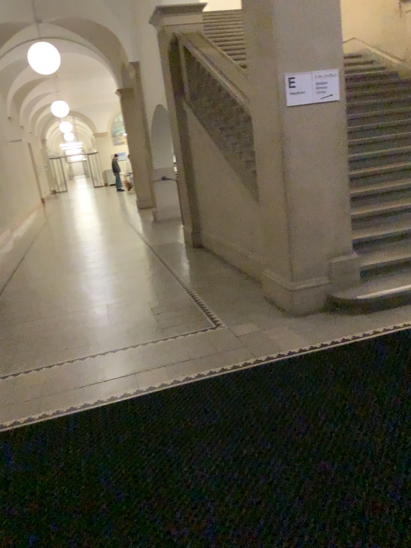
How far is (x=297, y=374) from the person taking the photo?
277cm

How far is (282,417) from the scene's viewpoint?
2.36m

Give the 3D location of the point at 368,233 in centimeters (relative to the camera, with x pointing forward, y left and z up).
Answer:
(418, -151, 32)

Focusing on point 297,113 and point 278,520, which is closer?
point 278,520

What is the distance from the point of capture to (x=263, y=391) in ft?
8.63

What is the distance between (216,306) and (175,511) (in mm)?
2428

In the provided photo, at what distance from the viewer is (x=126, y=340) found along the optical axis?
3.65 metres

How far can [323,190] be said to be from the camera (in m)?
3.49

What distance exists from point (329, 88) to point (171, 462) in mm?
2741

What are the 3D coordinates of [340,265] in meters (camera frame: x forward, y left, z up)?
(3.68, -1.10, 0.02)

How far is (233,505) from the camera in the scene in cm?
183

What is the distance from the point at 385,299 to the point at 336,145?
1274 mm

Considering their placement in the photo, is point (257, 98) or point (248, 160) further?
point (248, 160)

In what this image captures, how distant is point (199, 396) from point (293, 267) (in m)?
1.40

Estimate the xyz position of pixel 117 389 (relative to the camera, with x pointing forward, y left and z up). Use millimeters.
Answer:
(2863, 548, -768)

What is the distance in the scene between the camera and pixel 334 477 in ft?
6.21

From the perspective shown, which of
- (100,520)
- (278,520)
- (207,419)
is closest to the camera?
(278,520)

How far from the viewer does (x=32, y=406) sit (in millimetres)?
2801

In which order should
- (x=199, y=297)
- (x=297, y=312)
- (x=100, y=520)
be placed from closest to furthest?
(x=100, y=520) < (x=297, y=312) < (x=199, y=297)

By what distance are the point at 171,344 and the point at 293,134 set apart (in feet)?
5.94

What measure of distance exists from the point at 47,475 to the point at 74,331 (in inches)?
75.5

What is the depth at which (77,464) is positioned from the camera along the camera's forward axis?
220cm

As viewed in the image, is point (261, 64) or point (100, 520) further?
point (261, 64)
